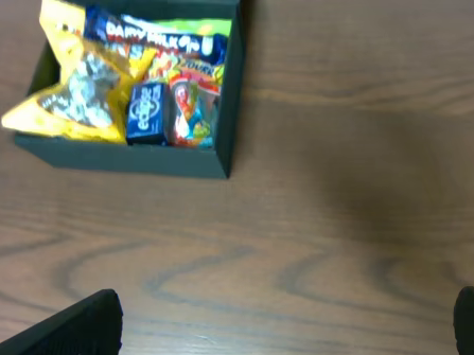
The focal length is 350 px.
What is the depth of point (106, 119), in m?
0.338
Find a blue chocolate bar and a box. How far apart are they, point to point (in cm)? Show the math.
Blue chocolate bar: at (148, 126), depth: about 34.2 cm
Box: at (85, 155), depth: about 34.9 cm
Offset in the image plane: about 7.3 cm
Depth offset = 34.9 - 34.2 = 0.7 cm
Total distance = sqrt(offset in the image plane^2 + depth offset^2) = sqrt(7.3^2 + 0.7^2) = 7.3 cm
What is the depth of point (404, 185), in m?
0.390
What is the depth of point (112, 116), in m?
0.345
